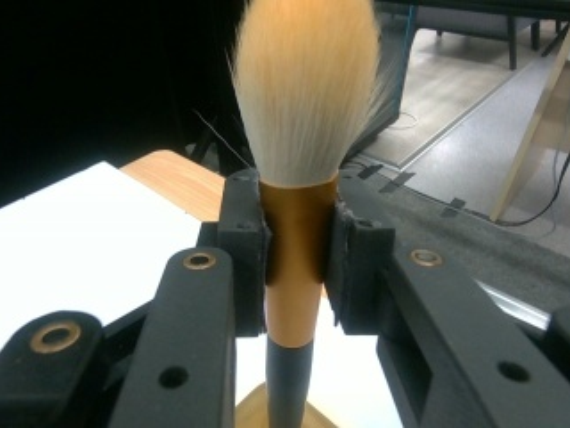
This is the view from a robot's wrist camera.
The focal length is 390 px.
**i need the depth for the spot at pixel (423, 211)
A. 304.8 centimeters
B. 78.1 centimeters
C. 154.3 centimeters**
C.

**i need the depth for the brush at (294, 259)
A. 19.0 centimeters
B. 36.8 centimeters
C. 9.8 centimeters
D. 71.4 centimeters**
C.

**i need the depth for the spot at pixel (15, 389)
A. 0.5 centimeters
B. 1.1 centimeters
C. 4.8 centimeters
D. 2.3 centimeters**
C.

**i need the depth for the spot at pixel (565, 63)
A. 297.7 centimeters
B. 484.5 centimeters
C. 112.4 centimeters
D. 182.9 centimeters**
C.

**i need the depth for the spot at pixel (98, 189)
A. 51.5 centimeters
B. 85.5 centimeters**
A.

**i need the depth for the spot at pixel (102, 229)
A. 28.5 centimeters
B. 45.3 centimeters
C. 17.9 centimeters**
B.

